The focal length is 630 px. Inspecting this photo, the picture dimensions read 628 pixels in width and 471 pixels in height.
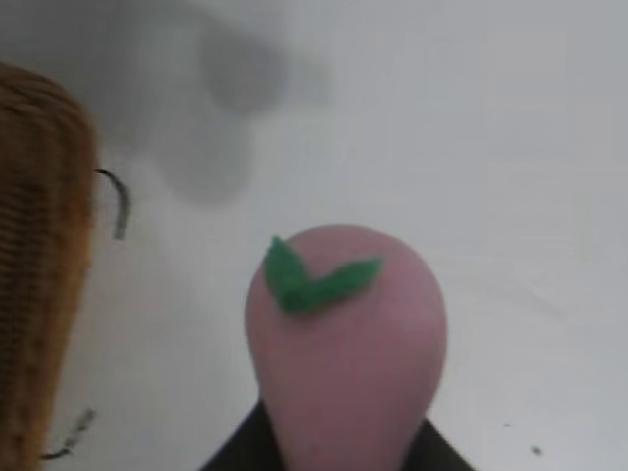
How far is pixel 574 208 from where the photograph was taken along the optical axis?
1.014 feet

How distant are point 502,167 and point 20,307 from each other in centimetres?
24.1

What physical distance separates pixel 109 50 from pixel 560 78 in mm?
224

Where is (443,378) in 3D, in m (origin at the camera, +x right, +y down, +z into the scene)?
(0.063, 0.070, 0.306)

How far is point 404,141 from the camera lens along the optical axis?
1.026 feet

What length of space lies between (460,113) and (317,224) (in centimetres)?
9.0

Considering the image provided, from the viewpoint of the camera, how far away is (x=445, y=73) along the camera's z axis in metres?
0.31

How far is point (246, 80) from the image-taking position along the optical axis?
1.038ft

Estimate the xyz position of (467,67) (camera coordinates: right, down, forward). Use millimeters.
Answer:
(76, -84, 314)

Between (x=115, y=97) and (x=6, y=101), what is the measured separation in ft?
0.23

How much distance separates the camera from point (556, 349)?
1.002 ft

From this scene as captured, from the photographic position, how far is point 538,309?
1.006 ft

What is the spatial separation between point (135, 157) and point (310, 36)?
0.11 meters

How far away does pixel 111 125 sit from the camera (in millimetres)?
317

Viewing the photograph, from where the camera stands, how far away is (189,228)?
313mm

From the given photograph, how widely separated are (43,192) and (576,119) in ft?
0.86

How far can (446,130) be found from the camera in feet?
1.03

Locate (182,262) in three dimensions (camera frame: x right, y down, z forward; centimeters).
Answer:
(-6.4, 1.3, 31.3)
